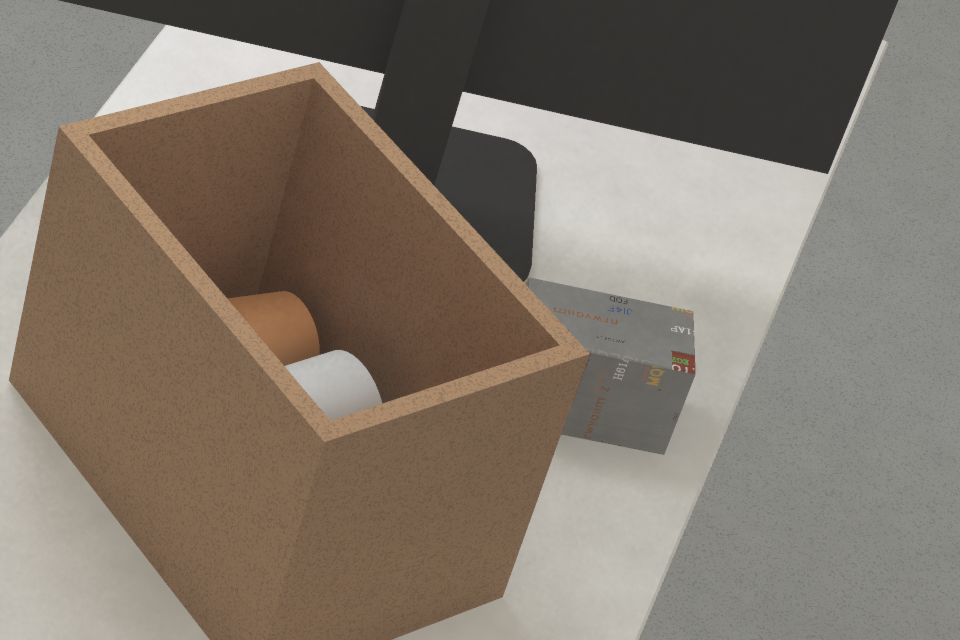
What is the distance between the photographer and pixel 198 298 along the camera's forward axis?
1878 mm

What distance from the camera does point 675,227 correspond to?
240.0cm

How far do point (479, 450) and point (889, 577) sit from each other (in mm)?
1565

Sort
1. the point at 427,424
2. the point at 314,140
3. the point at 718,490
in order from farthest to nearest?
the point at 718,490, the point at 314,140, the point at 427,424

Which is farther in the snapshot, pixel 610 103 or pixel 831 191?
pixel 831 191

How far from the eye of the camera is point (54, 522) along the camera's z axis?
2014 millimetres

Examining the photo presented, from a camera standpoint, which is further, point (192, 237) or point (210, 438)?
point (192, 237)

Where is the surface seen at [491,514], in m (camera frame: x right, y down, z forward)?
(0.007, 0.122, 1.980)

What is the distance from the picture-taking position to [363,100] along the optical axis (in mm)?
2424

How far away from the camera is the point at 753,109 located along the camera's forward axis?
2278 millimetres

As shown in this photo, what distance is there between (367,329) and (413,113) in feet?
0.78

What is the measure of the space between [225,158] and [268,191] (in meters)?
0.06

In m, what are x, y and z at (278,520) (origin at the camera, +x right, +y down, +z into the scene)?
(-0.120, 0.119, 1.869)

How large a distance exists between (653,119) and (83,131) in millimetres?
496

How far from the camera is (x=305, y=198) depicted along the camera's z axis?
2.10m

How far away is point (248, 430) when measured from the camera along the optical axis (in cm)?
187.0

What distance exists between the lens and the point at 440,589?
200.4 centimetres
